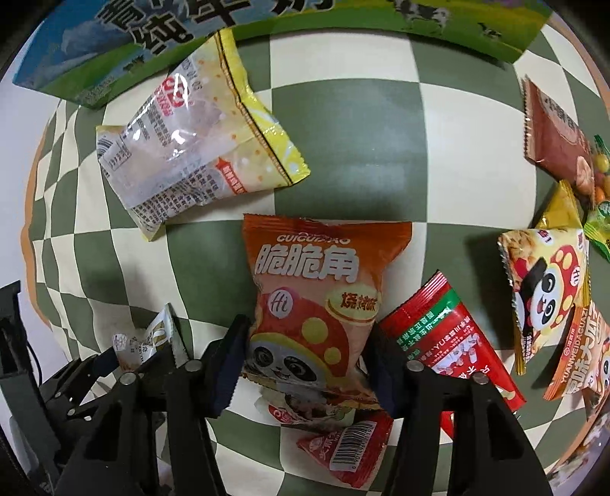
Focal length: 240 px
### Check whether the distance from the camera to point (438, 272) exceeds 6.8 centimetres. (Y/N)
Y.

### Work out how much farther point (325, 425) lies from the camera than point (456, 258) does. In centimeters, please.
About 3.0 centimetres.

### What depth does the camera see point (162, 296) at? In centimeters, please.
About 15.4 centimetres.

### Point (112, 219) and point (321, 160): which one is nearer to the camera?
Point (321, 160).

